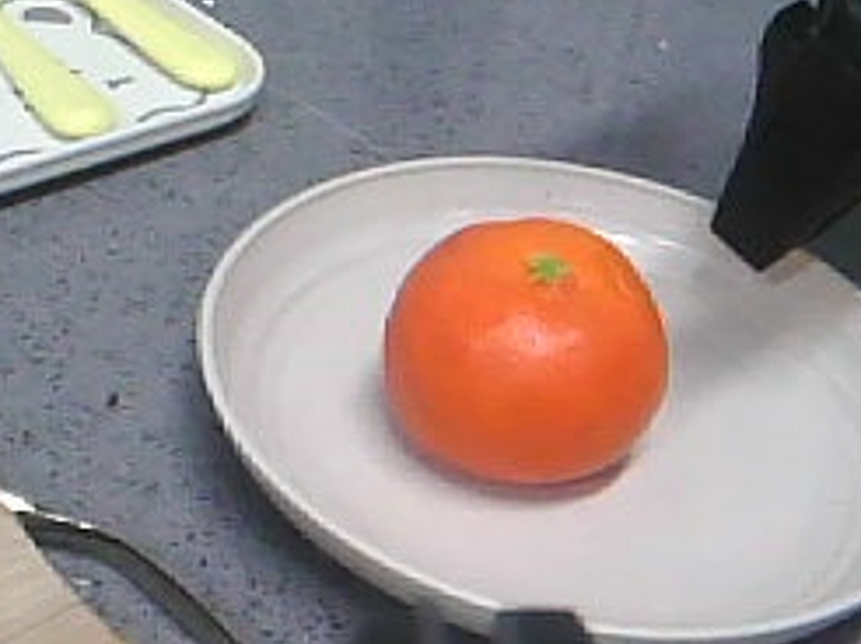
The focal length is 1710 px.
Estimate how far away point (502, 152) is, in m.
0.587
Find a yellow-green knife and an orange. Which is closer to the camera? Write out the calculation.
Yellow-green knife: at (61, 96), depth ~ 54.8 cm
Orange: at (526, 358), depth ~ 41.1 cm
Depths: 41.1 < 54.8
Closer to the camera: orange
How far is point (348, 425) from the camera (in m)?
0.450
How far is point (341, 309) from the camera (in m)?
0.482
